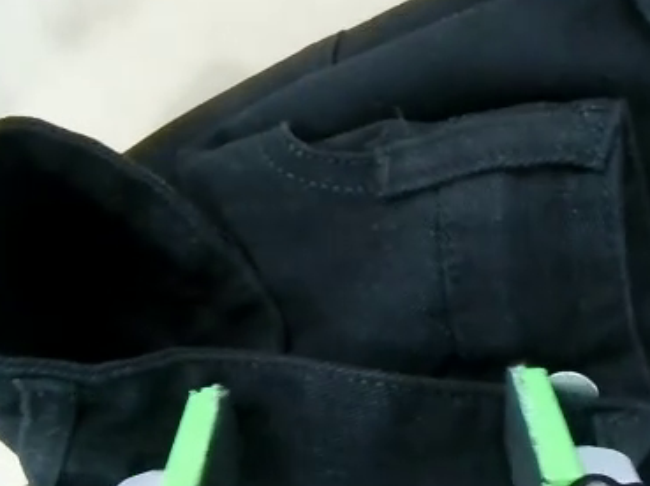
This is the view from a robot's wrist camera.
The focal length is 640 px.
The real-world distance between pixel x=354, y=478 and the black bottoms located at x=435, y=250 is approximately 6 centimeters.
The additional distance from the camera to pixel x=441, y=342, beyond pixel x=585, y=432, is 2 centimeters.
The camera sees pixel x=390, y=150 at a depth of 15 centimeters.
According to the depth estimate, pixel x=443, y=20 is 16 centimeters from the camera.
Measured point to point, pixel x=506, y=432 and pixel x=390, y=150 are 7 centimeters apart.
